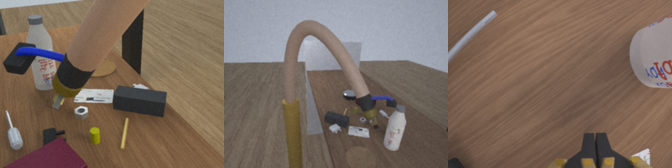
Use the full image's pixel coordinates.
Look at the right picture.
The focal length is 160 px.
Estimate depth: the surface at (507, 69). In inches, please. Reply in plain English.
From the lens, the surface at (507, 69) is about 4.2 inches away.
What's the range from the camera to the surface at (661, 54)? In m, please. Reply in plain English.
In this image, the depth of the surface at (661, 54) is roughly 0.085 metres.
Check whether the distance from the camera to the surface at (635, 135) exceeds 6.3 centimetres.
yep
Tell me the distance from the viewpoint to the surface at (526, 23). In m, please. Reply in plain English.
The distance between the lens and the surface at (526, 23) is 0.107 metres.
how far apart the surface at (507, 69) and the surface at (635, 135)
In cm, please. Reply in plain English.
The straight-line distance between the surface at (507, 69) and the surface at (635, 135) is 11.4 centimetres.
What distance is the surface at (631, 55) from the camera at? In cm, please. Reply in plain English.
The depth of the surface at (631, 55) is 11.8 centimetres.
